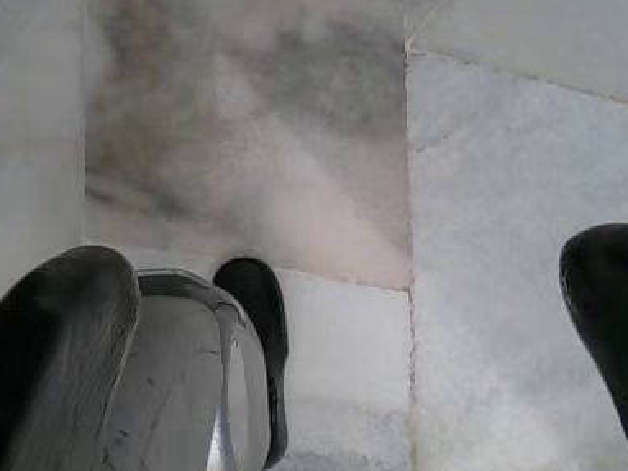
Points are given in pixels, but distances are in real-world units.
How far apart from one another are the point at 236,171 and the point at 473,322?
0.26m

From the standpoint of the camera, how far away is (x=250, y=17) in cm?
62.4

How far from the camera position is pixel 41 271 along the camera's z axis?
85 millimetres

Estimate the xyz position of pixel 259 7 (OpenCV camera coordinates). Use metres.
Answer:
(-0.052, -0.215, 0.625)

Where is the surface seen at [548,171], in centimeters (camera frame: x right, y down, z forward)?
(21.3, -5.8, 63.2)

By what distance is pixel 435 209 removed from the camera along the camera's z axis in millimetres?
626

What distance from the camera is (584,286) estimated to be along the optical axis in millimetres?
100

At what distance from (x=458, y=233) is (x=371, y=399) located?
0.567ft

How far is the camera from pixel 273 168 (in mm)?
621

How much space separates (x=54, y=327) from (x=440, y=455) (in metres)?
0.60

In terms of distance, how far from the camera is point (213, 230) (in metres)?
0.62

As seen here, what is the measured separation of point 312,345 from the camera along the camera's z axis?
0.62m

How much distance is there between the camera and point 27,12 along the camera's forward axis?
2.024 ft

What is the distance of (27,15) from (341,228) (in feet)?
1.21

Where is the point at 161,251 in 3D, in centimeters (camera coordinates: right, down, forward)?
(-14.5, 1.6, 61.4)

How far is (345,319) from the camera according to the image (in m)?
0.62

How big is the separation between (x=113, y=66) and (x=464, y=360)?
16.93 inches

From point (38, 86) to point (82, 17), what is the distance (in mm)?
79
